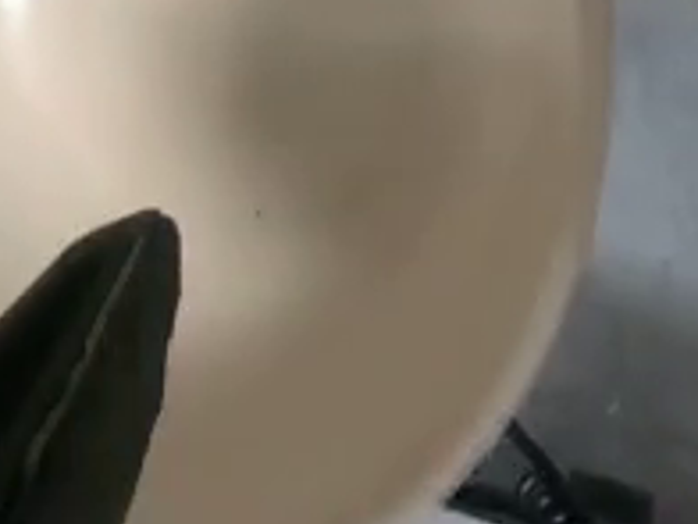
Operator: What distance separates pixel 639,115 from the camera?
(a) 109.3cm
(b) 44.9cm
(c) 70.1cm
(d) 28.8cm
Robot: (c)
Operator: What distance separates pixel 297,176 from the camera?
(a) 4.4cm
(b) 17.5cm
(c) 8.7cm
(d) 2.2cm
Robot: (b)
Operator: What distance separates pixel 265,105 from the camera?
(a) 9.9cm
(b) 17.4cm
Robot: (b)
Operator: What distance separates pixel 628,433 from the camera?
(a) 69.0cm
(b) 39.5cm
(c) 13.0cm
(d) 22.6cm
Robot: (a)
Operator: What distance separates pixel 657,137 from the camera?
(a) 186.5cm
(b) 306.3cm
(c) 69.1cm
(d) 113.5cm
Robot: (c)
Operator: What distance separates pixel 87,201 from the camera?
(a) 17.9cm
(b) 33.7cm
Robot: (a)
